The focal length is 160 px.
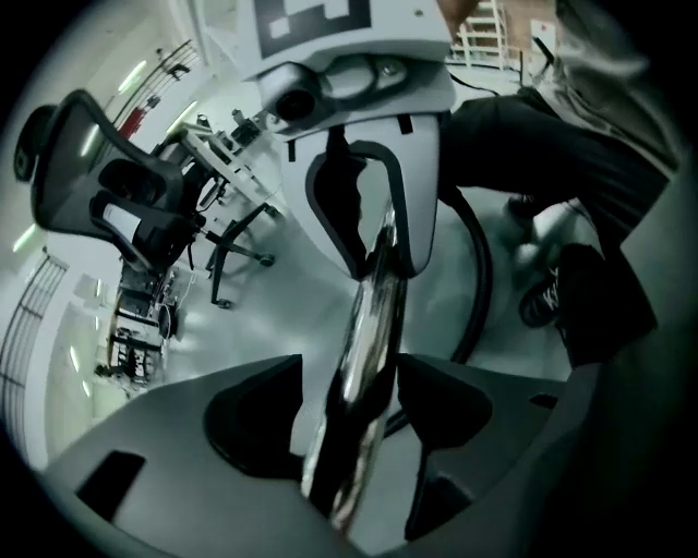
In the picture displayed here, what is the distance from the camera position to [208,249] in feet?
4.524

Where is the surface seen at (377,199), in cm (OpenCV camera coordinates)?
(11.3, -31.4, 64.3)

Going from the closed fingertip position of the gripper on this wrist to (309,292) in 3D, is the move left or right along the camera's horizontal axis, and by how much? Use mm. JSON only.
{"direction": "left", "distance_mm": 163}

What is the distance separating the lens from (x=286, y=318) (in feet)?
1.988

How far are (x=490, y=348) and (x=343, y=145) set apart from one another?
19.32 inches

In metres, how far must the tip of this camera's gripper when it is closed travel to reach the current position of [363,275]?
0.058

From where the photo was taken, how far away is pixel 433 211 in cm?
10.2

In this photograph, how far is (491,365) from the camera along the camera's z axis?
29.7 cm

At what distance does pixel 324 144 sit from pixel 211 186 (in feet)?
15.200

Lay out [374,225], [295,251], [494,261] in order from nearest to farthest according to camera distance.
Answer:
1. [494,261]
2. [374,225]
3. [295,251]

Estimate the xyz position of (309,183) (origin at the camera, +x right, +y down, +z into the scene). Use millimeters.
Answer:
(-31, -69, 112)

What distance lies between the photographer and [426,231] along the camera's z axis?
108mm

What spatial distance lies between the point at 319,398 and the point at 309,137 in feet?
1.968

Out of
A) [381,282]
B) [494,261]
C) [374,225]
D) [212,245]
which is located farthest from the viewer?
[212,245]

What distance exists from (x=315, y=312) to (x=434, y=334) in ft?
1.252

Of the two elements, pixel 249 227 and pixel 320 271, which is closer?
pixel 320 271

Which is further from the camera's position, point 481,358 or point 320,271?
point 320,271

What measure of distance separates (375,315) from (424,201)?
0.085m

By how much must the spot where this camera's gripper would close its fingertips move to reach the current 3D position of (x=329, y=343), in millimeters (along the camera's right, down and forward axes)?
(-73, 163, 386)

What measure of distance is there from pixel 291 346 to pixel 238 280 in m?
0.590

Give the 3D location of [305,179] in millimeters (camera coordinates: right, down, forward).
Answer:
(-33, -72, 111)

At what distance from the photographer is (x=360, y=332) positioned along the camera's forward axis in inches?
4.23

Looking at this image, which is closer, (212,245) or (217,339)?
(217,339)

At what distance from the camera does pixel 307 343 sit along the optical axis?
53.0 cm

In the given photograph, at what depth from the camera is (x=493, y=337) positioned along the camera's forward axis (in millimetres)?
319

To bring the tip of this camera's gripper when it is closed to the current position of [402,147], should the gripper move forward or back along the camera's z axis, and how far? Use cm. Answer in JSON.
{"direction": "back", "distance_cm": 2.1}

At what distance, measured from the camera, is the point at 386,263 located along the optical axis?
0.125 metres
